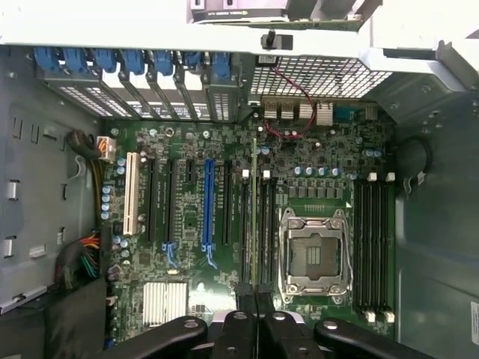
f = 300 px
Input: If one sentence says the CPU socket is not left of centre and another says the CPU socket is not right of centre, which sentence is wrong, the second or the first?
Output: The second
Input: Is the CPU socket neither right of the centre nor in the exact middle of the photo?
Output: No
